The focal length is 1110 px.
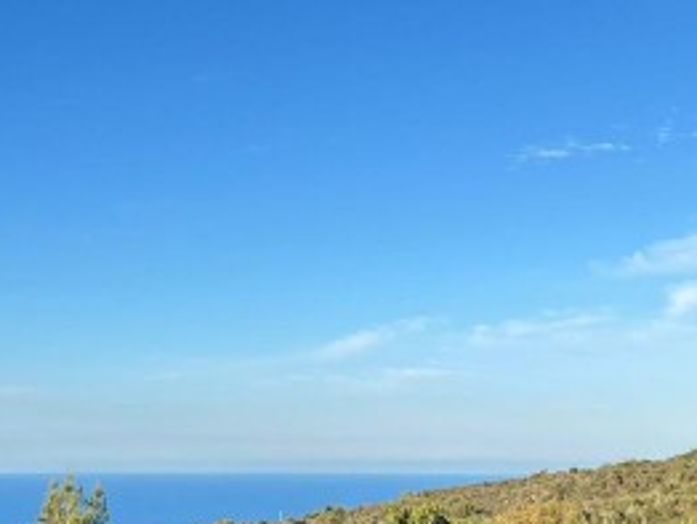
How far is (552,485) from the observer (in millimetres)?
48118

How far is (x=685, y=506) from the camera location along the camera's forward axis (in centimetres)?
3317

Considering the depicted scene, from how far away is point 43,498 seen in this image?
26505 millimetres

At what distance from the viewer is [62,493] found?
2680 cm

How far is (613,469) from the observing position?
50.8 m

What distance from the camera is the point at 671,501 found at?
35576 millimetres

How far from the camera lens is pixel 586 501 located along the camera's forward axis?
38184 millimetres
